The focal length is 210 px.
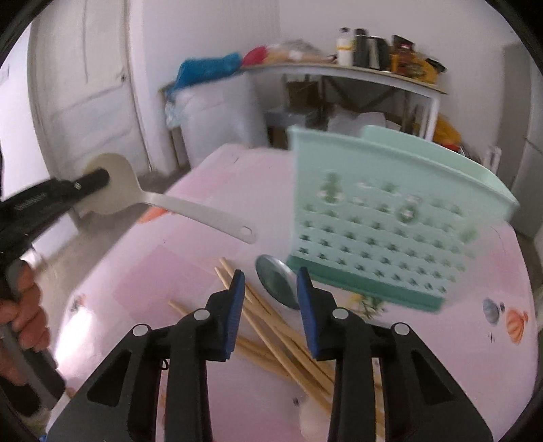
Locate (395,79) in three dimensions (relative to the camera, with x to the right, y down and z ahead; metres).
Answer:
(0.520, -0.592, 0.579)

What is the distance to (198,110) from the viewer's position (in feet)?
2.770

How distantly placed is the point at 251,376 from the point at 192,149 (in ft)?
3.463

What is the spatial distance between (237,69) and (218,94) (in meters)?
0.260

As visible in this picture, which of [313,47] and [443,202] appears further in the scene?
[313,47]

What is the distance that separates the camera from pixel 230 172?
39.3 centimetres

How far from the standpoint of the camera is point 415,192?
111 mm

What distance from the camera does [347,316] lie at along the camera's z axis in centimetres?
7.4

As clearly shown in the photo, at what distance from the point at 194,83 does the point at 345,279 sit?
1.073m

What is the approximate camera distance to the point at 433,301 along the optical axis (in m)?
0.160

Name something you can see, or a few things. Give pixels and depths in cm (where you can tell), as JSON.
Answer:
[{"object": "metal spoon", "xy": [277, 286]}, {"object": "mint green perforated basket", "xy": [390, 218], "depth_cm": 13.2}]

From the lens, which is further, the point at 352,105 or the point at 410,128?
the point at 352,105

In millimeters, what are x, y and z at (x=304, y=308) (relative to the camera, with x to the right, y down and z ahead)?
(17, 39, 92)

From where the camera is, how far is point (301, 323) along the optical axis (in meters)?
0.176

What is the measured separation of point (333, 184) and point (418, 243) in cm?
8.5

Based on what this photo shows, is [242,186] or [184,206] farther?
[242,186]

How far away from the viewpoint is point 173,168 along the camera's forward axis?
1.508 meters

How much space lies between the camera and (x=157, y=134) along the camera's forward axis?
1289mm
